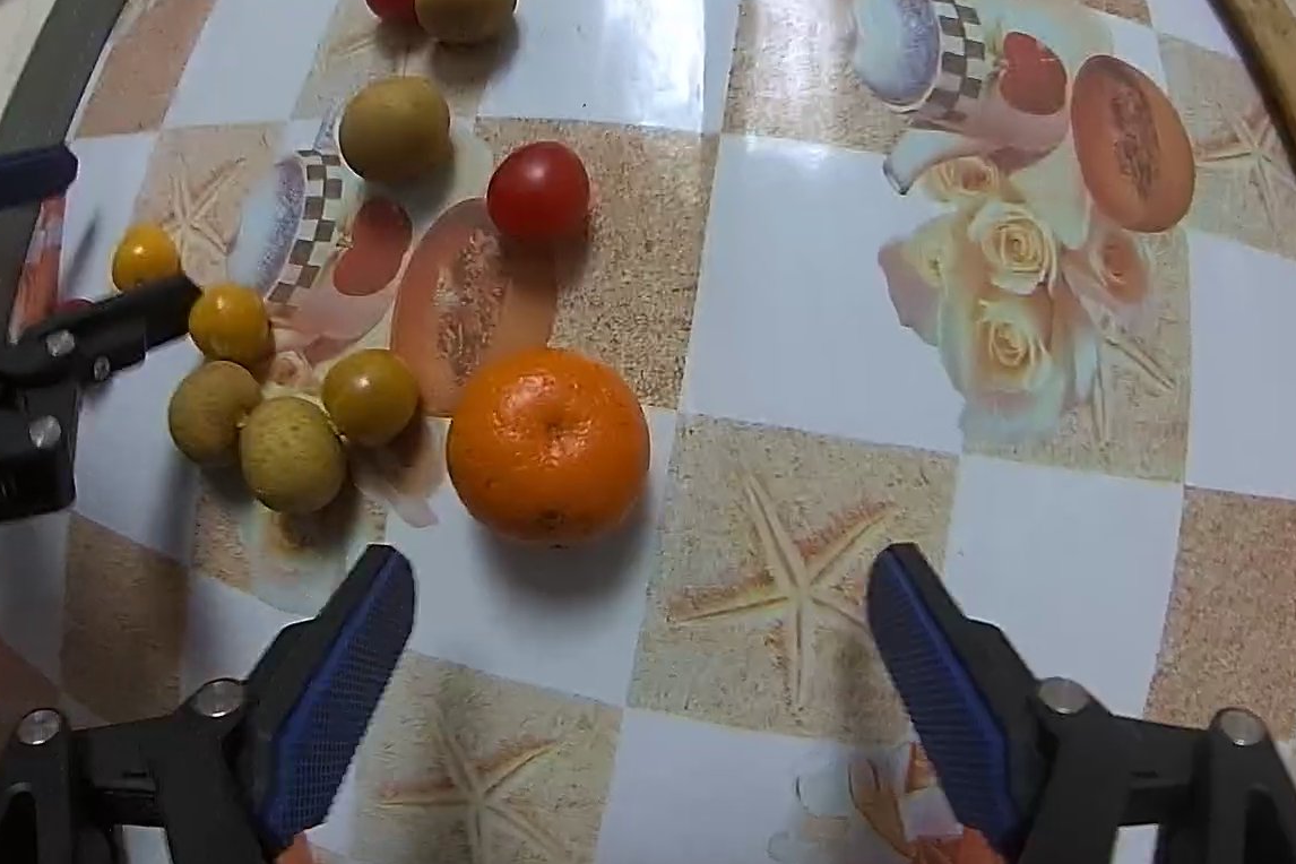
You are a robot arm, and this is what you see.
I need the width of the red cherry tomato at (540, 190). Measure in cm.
2.2 centimeters
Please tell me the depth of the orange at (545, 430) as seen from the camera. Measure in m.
0.121 meters
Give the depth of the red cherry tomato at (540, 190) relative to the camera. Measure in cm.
14.3 centimeters
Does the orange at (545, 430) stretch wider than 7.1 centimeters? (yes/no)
no
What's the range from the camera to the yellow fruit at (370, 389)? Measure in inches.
5.6 inches
